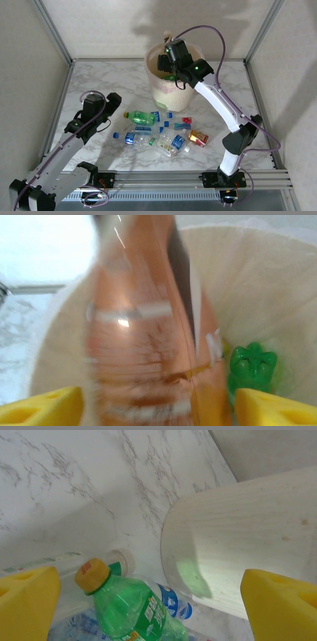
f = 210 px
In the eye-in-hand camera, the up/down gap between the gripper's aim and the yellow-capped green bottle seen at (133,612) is 10.1 cm down.
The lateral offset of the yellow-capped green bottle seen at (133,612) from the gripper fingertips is 1.6 cm to the left.
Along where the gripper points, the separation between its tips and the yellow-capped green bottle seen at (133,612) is 5.2 cm.
